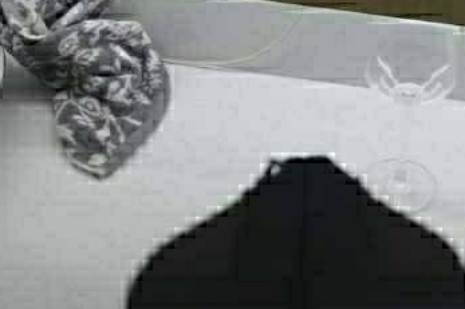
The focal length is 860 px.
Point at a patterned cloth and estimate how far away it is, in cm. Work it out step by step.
Position in the image: (107, 75)
Edge pixels: (43, 82), (136, 23)
Span in the image = √((136 − 43)² + (82 − 23)²) = 110 px
Actual span ≈ 11.0 cm
Distance from the camera = focal length × actual span ÷ span in the image = 860 × 11.0 ÷ 110 = 86.0 cm
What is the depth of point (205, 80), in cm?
89.1
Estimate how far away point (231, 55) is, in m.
0.900
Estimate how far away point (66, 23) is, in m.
0.815
